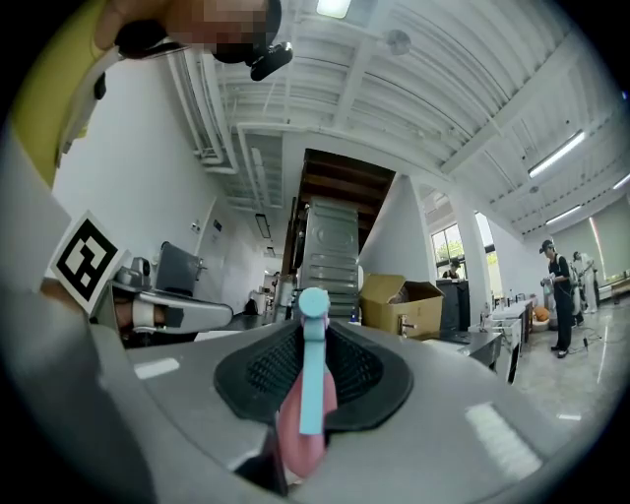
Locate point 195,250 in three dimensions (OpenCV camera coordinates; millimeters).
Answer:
(-1653, 17, 1696)

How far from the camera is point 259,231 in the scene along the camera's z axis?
12.393 ft

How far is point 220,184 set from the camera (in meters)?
2.06

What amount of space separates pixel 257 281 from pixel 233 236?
1.81 meters

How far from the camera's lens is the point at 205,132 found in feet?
3.82

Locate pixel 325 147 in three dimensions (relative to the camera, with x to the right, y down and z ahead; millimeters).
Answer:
(99, -1114, 1424)

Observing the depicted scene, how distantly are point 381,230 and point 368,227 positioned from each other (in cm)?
21.5

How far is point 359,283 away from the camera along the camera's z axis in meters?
1.17

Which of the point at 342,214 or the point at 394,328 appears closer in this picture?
the point at 394,328

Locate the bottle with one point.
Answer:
[294,438]

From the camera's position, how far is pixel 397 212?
184.8cm

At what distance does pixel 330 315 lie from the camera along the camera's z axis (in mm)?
1049

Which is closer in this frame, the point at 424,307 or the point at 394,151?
the point at 424,307

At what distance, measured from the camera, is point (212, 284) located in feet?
7.31

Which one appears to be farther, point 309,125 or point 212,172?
point 212,172

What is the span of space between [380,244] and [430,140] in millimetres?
1580

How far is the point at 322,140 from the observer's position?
1.34 metres

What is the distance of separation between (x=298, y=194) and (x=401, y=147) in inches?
56.85
